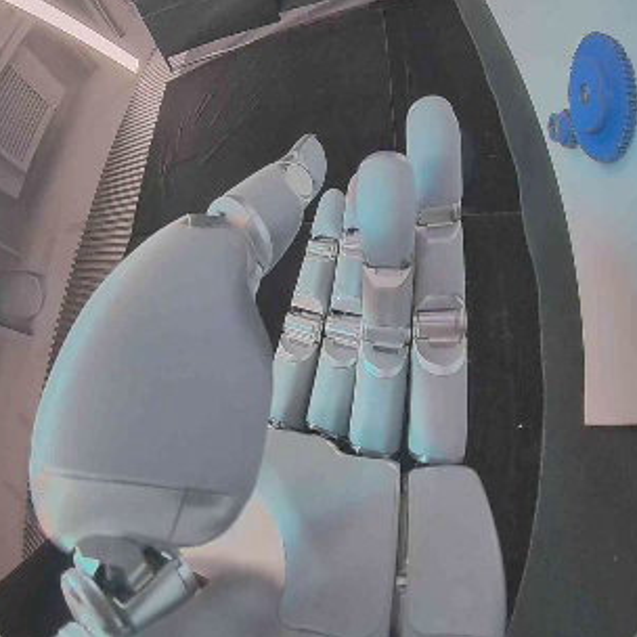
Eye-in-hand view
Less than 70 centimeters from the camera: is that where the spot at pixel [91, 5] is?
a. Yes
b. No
b. No

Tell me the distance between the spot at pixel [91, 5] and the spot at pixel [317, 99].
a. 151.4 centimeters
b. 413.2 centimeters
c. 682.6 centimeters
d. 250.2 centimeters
d. 250.2 centimeters

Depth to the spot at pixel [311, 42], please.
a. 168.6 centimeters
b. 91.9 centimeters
b. 91.9 centimeters

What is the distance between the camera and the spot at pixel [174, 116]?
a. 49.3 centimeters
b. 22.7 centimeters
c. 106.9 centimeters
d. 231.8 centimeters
c. 106.9 centimeters

